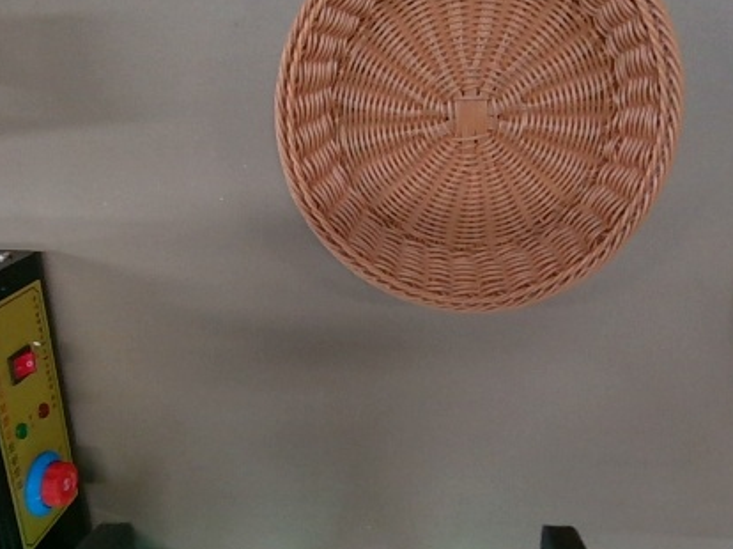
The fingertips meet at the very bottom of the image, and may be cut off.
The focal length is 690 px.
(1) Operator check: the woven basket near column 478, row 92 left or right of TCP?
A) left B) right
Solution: B)
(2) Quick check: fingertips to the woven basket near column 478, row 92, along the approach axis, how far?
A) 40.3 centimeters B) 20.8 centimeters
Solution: A)
